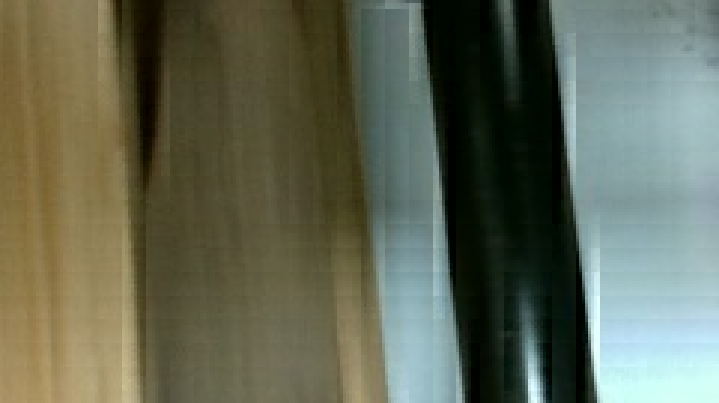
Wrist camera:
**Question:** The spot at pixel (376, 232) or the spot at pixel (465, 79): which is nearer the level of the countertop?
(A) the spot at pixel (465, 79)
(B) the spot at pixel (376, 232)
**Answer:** B

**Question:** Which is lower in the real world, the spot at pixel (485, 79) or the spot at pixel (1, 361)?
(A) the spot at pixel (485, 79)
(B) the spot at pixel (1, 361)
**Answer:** A

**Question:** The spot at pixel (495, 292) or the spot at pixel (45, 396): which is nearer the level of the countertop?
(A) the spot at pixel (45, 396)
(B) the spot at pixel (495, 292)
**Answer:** B

